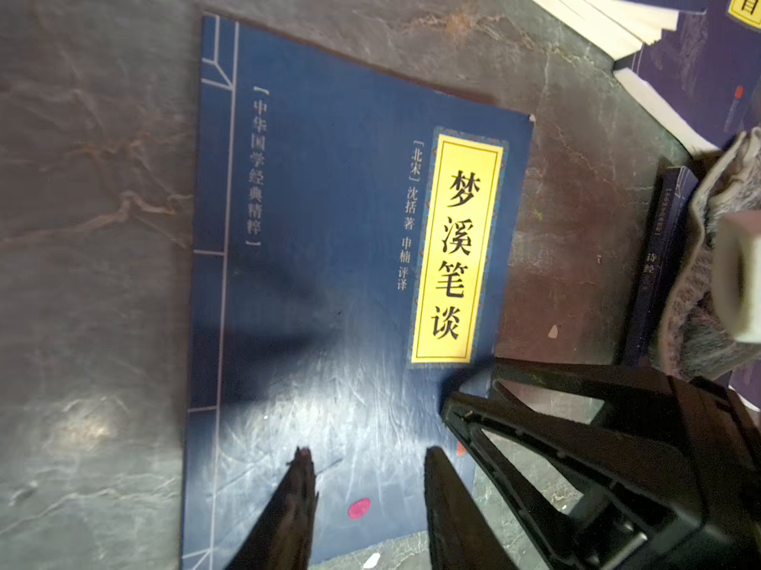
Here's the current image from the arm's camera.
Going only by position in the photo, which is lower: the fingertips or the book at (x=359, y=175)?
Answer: The fingertips.
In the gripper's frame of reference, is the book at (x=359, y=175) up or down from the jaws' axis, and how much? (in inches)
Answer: 2.6 inches up.
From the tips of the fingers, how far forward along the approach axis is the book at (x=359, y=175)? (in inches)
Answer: 2.9 inches.
